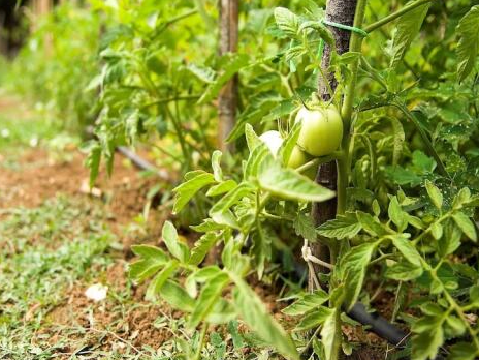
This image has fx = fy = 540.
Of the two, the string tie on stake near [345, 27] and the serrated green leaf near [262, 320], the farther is the string tie on stake.
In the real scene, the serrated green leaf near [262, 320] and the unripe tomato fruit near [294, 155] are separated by 19.5 centimeters, point to point.
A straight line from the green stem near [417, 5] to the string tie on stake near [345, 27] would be 7.0 centimeters long.
